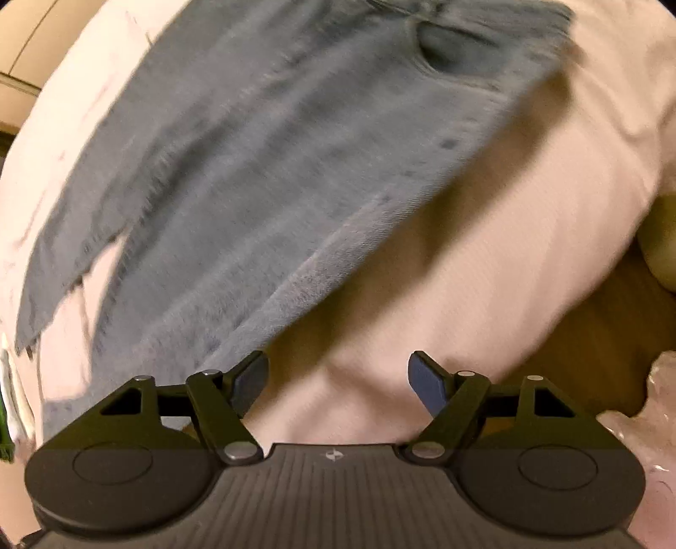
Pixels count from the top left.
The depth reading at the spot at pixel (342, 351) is 22.8 centimeters.
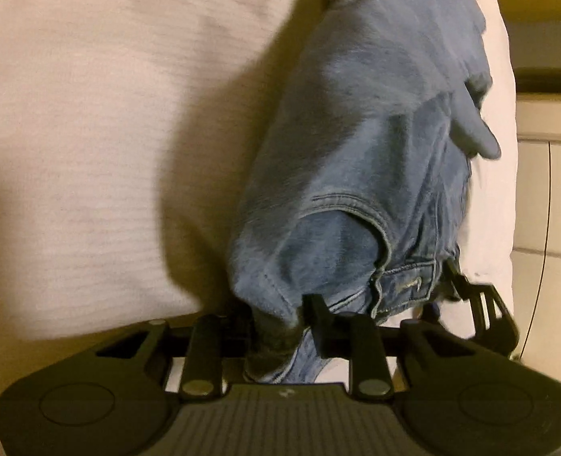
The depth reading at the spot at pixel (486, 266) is 52.0 centimeters.
